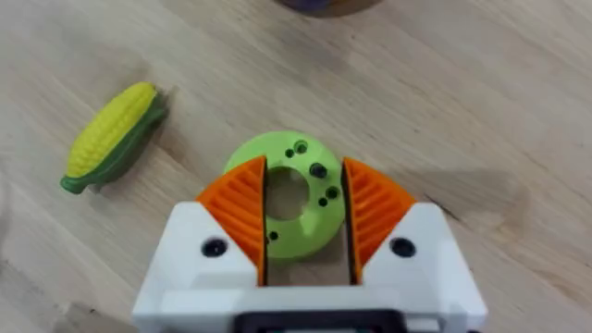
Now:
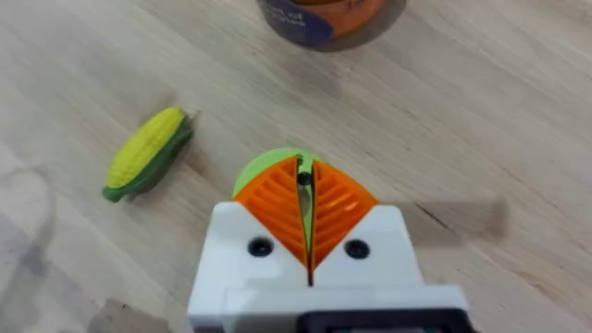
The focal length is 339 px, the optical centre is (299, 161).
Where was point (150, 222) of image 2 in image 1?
[120, 215]
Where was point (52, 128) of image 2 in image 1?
[3, 106]
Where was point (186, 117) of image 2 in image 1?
[160, 93]
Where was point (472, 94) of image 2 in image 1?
[491, 68]
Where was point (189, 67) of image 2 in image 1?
[163, 35]
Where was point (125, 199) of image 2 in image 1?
[90, 189]
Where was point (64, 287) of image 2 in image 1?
[22, 289]
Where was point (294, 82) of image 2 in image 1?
[286, 53]
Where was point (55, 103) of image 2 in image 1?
[5, 76]
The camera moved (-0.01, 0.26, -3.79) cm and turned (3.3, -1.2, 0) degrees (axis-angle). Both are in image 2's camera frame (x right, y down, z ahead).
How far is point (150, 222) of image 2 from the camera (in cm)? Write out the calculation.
In image 1: (120, 215)
Lens distortion: small
Without the rotation = (120, 215) rotated by (-3.3, 1.2, 0) degrees = (127, 235)
Parallax in x = 127 - 150 = -23 px
Pixels from centre = 127 - 299 = -172 px
Depth = (focal length * move right - pixels from centre * move ahead) / parallax = (339 * (-0.01) - (-172) * (-3.79)) / (-23) = (-3.39 - 651.88) / (-23) = -655.27 / (-23) = 28.5 cm
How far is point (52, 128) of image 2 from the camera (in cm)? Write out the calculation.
In image 1: (3, 106)
Lens distortion: small
Without the rotation = (3, 106) rotated by (-3.3, 1.2, 0) degrees = (17, 127)
Parallax in x = 17 - 52 = -35 px
Pixels from centre = 17 - 299 = -282 px
Depth = (focal length * move right - pixels from centre * move ahead) / parallax = (339 * (-0.01) - (-282) * (-3.79)) / (-35) = (-3.39 - 1068.78) / (-35) = -1072.17 / (-35) = 30.6 cm
